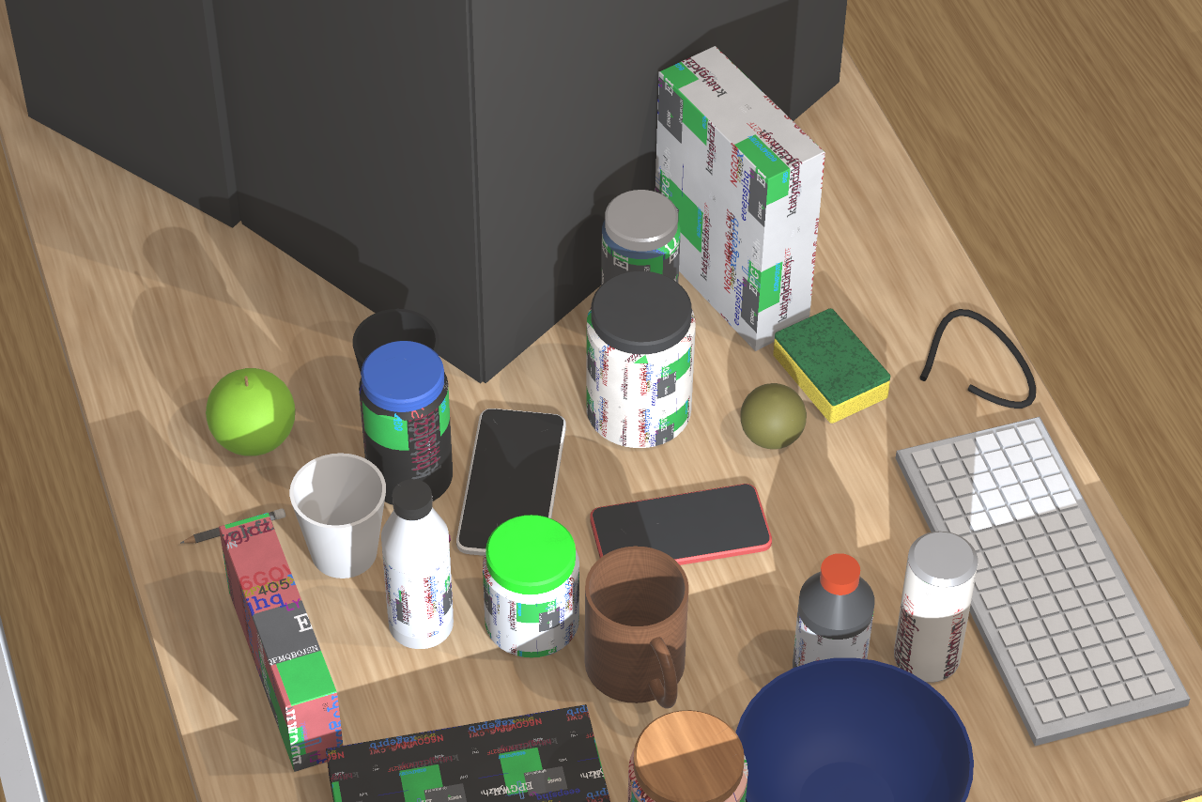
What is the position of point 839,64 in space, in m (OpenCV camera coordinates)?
(0.225, -0.317, 2.641)

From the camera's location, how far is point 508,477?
7.659 feet

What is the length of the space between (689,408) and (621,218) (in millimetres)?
170

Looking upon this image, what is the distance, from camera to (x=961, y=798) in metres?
2.077

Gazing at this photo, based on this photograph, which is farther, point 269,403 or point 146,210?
point 146,210

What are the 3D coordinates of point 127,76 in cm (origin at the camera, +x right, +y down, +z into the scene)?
(-41.7, -28.6, 246.7)

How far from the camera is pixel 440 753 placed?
2.120 m

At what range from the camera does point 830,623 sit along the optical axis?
2.137m

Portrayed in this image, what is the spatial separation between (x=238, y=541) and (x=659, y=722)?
389 mm

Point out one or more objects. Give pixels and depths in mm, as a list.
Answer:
- jar (407, 416): 2231 mm

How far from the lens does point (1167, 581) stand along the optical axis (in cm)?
320.8

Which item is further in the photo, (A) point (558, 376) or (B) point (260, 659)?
(A) point (558, 376)

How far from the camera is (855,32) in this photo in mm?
3808

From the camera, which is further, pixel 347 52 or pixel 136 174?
pixel 136 174

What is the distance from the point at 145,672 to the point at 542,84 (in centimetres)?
114.4

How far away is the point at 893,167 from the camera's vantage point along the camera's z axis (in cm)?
258.6

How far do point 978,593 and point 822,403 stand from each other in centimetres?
23.0

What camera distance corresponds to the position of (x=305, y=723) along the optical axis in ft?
6.929
